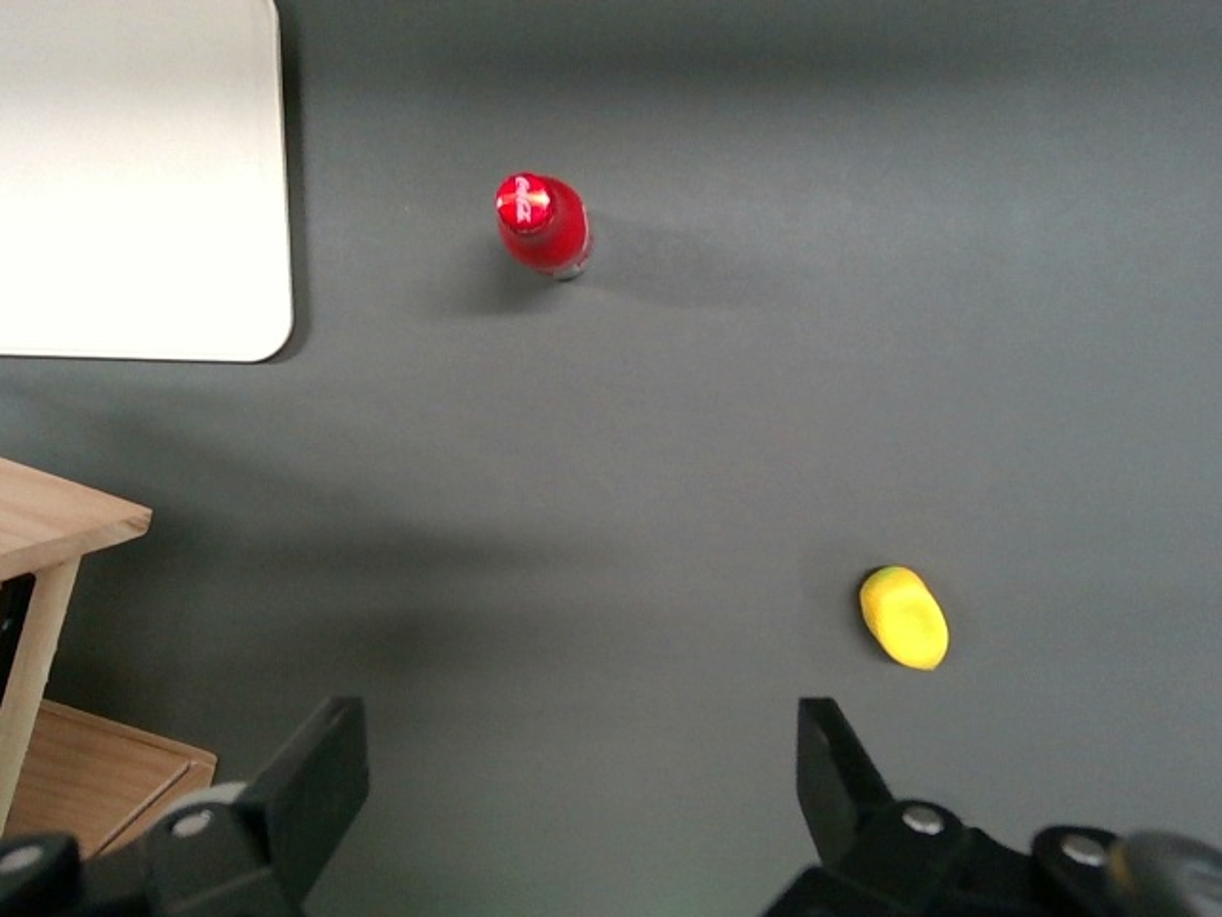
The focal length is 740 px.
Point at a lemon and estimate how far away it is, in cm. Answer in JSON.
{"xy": [905, 619], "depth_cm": 54.4}
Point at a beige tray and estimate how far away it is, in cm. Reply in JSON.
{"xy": [136, 174], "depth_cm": 53.3}
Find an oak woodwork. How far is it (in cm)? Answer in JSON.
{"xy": [67, 520], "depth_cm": 36.9}
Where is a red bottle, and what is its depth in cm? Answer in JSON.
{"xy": [541, 220], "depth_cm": 36.3}
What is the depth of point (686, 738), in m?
0.605
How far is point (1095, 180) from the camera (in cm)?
53.2
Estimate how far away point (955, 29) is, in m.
0.515
